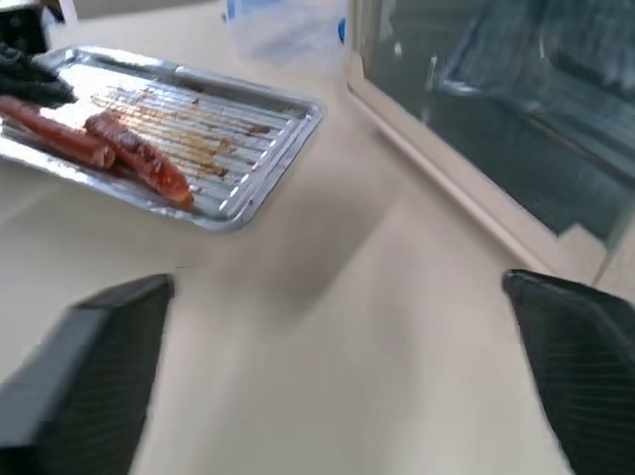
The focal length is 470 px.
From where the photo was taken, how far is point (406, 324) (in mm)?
259

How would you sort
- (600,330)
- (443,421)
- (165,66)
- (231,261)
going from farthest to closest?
(165,66) → (231,261) → (443,421) → (600,330)

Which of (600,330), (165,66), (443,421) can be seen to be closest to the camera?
(600,330)

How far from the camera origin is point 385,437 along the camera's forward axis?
0.680ft

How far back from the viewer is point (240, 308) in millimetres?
270

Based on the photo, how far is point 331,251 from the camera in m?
0.310

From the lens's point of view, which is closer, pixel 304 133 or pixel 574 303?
pixel 574 303

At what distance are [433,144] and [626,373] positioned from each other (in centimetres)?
26.9

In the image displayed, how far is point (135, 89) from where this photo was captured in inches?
17.47

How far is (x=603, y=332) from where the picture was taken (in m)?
0.069

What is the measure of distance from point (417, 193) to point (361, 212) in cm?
5.0

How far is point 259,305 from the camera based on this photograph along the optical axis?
27.2cm

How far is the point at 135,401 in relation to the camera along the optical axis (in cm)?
7.8

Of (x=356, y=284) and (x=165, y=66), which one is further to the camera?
(x=165, y=66)

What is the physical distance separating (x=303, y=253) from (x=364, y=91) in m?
0.149

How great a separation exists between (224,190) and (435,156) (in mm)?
142

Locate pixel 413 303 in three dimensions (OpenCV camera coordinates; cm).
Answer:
(5.6, 3.8, 27.3)

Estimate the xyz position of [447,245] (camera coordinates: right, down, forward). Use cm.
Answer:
(8.6, 0.6, 31.3)

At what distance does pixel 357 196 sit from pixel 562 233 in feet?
0.516

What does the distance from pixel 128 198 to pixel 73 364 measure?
265 mm

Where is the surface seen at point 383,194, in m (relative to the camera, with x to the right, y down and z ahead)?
(0.051, -0.033, 0.363)

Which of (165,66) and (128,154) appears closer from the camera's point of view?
(128,154)

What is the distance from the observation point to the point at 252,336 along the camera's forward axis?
9.96 inches
